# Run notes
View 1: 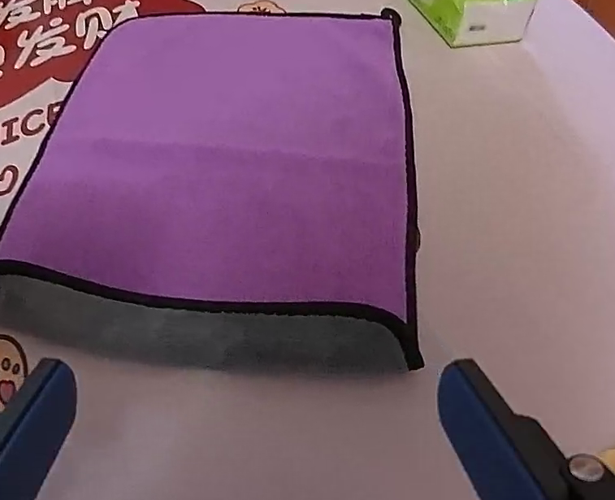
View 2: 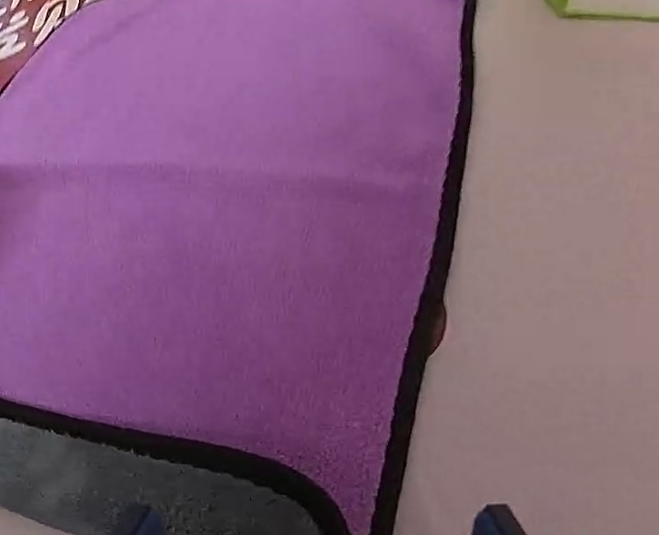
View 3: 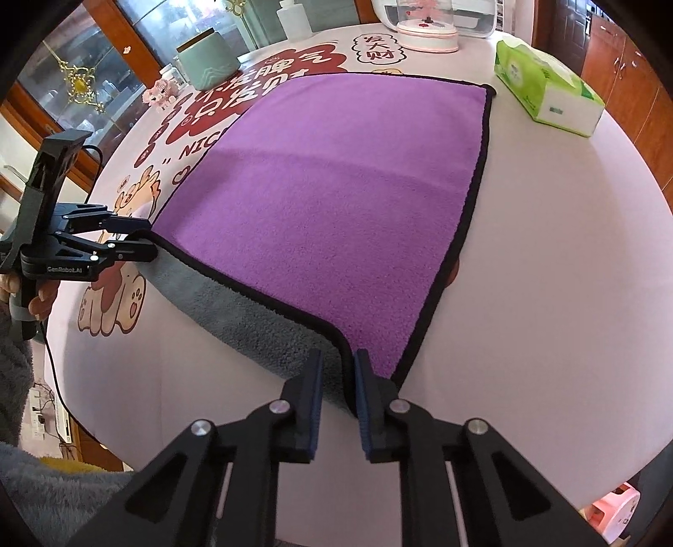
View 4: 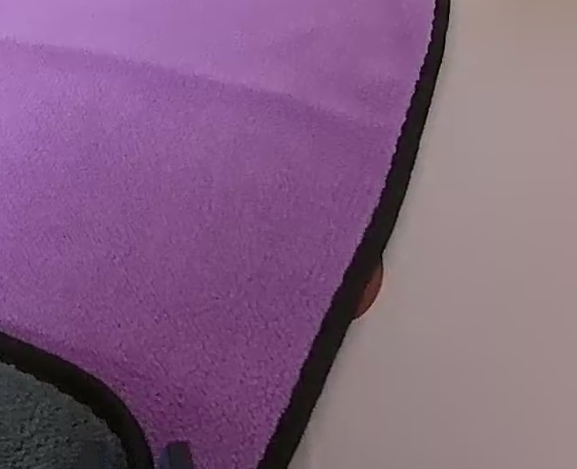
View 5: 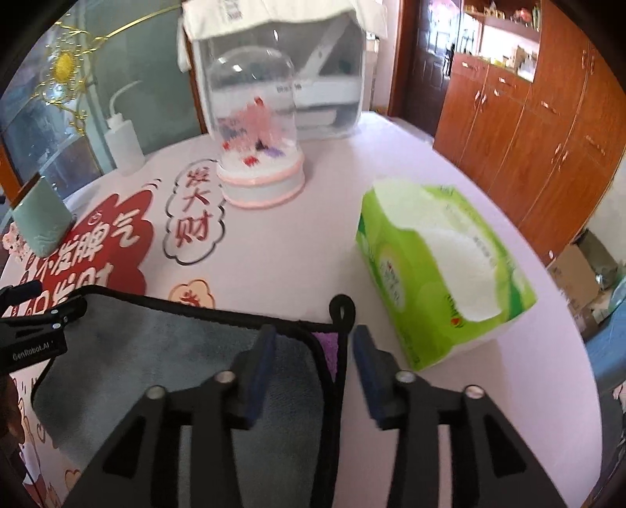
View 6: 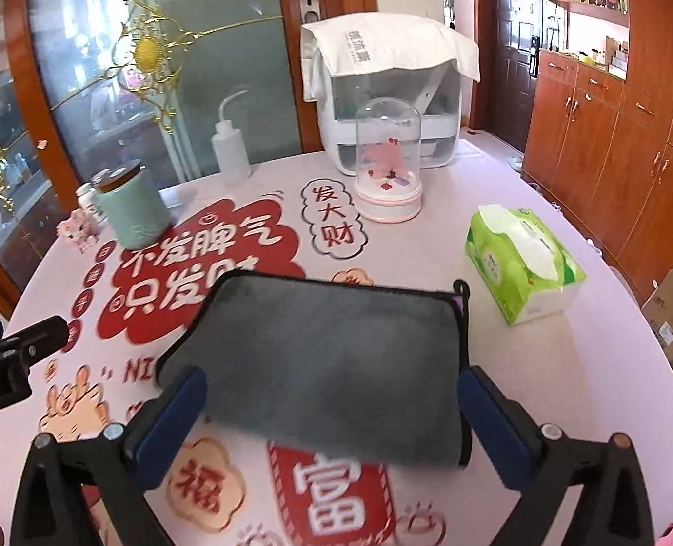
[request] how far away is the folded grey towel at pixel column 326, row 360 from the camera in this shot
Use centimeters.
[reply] Its depth is about 28.0 centimetres.
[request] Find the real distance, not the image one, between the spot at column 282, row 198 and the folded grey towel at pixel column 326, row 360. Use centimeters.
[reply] approx 32.3 centimetres
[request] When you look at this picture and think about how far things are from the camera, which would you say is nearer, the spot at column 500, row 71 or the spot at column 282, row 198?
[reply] The closer one is the spot at column 282, row 198.
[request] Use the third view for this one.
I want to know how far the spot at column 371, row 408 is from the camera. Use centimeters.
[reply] 7.9 centimetres.
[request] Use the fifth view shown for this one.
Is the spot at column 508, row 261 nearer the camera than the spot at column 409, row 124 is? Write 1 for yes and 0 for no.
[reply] 1
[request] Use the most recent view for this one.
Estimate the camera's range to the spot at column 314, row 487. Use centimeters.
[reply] The camera is 20.0 centimetres from the spot at column 314, row 487.
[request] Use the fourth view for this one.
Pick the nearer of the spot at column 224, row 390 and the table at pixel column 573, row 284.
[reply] The spot at column 224, row 390 sits closer.
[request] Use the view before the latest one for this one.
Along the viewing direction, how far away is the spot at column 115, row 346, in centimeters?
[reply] 15.3 centimetres from the camera.
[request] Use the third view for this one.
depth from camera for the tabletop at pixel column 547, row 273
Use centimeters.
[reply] I'd estimate 13.1 centimetres.
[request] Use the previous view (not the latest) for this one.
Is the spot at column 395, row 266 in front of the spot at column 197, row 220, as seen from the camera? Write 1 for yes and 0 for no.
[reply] 1
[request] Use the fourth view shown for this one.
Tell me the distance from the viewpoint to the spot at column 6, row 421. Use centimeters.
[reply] It's about 12.7 centimetres away.
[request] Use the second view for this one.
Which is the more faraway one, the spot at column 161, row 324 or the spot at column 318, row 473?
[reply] The spot at column 161, row 324 is farther.
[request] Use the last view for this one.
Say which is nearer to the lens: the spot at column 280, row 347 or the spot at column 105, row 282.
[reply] The spot at column 280, row 347 sits closer.
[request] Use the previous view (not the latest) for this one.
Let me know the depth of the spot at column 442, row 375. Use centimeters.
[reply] Depth: 15.3 centimetres.
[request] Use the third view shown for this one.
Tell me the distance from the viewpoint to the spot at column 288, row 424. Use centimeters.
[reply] Around 7.4 centimetres.
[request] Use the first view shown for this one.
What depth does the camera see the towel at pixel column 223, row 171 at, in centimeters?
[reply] The towel at pixel column 223, row 171 sits about 35.2 centimetres away.
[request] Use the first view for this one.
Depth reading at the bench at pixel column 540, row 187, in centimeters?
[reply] 36.9 centimetres, roughly.
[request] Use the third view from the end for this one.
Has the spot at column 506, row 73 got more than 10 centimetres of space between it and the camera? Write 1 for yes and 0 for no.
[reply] 1
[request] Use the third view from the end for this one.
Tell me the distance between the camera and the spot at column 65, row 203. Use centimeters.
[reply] Approximately 17.5 centimetres.
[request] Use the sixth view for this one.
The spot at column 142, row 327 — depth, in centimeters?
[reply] It's roughly 33.0 centimetres from the lens.
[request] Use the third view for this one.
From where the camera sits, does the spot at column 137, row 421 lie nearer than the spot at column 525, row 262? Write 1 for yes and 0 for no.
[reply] 0
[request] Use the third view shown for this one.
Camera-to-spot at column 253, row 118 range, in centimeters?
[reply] I'd say 25.4 centimetres.
